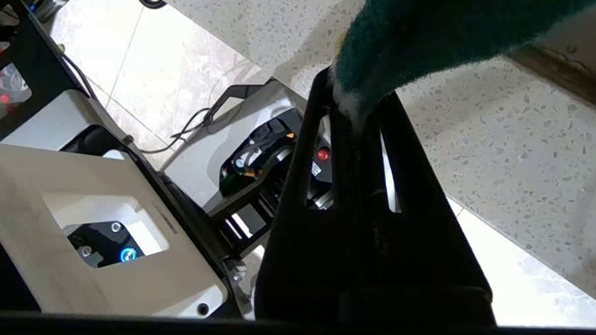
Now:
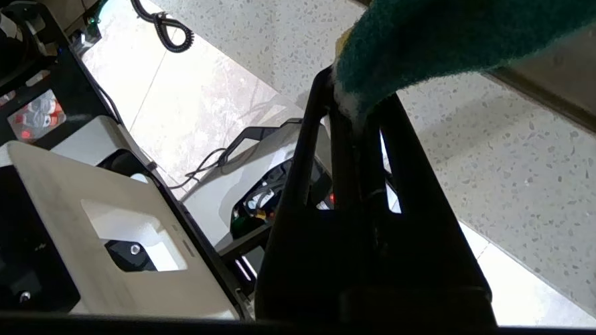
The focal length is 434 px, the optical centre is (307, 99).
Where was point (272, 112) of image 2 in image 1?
[256, 68]
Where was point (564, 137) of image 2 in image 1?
[562, 110]
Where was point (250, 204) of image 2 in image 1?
[238, 163]
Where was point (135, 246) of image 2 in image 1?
[115, 224]
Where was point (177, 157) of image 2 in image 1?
[163, 116]
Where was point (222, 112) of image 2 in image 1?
[205, 69]
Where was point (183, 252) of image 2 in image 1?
[164, 230]
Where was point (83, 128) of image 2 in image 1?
[50, 105]
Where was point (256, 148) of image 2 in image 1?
[242, 106]
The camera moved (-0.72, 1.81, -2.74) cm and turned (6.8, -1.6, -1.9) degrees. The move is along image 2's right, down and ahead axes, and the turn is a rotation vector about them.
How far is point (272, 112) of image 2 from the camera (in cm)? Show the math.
In image 1: (256, 68)
Lens distortion: small
Without the rotation = (256, 68) rotated by (-6.8, 1.6, 1.9) degrees = (269, 118)
Parallax in y = 118 - 112 = 6 px, too small to triangulate
Estimated depth ≈ 135.4 cm
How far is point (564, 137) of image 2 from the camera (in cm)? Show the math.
In image 1: (562, 110)
Lens distortion: small
Without the rotation = (562, 110) rotated by (-6.8, 1.6, 1.9) degrees = (580, 172)
Parallax in y = 172 - 137 = 35 px
Pixels from centre = 172 - 99 = 73 px
Depth = (focal length * move down - pixels from centre * move ahead) / parallax = (434 * 1.81 - 73 * (-2.74)) / 35 = (785.54 - (-200.02)) / 35 = 985.56 / 35 = 28.2 cm
